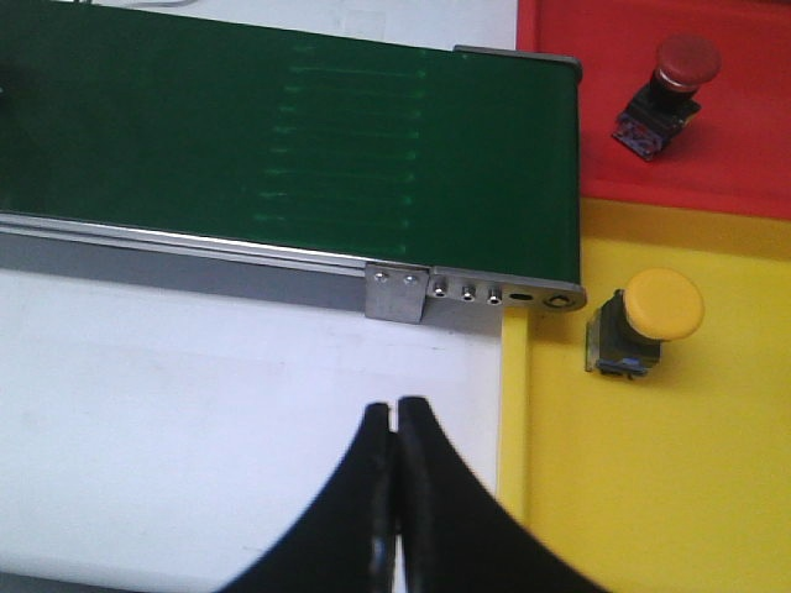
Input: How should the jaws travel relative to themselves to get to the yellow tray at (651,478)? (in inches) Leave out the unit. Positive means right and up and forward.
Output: (5.4, -5.7, 7.0)
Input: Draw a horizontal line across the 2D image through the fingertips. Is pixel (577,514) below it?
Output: yes
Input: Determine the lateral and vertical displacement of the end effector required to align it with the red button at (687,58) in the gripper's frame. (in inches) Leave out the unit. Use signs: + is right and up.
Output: (6.8, 2.6)
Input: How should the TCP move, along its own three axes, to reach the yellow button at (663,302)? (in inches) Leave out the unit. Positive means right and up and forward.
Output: (5.0, -1.7, 7.0)
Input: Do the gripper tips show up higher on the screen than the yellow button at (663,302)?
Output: no
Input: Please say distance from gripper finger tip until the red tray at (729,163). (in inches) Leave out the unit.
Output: 16.0
